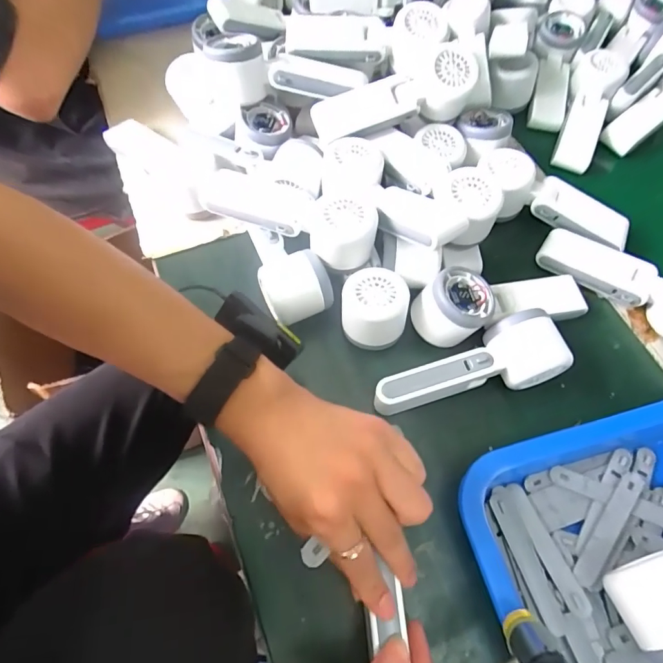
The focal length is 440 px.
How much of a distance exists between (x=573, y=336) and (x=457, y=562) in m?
0.236

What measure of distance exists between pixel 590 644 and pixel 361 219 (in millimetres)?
351

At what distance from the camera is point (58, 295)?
0.282m

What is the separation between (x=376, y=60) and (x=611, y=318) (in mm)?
363

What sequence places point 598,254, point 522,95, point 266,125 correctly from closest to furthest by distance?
point 598,254, point 266,125, point 522,95

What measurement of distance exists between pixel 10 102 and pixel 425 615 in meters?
0.647

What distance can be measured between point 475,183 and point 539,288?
11.8 centimetres

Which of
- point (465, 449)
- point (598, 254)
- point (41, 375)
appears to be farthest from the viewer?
point (41, 375)

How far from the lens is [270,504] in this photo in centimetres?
35.1

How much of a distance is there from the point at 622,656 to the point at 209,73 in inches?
24.34

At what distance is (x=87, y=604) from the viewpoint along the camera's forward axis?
25.7 cm

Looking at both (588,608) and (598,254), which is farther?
(598,254)

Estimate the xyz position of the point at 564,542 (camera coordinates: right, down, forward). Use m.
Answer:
(0.177, 0.160, 0.335)

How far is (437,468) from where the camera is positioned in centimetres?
37.5

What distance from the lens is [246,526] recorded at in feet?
1.128

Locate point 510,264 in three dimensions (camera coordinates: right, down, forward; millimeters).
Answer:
(186, -70, 460)

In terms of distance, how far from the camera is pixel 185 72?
1.607 feet

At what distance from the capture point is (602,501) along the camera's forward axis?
13.52 inches

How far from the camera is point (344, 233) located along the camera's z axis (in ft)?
1.216

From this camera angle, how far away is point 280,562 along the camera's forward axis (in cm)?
33.2

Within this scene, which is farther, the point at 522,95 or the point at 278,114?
the point at 522,95

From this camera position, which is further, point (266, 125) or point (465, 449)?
point (266, 125)

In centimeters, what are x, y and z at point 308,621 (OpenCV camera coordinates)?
(-1.7, 20.6, 31.3)
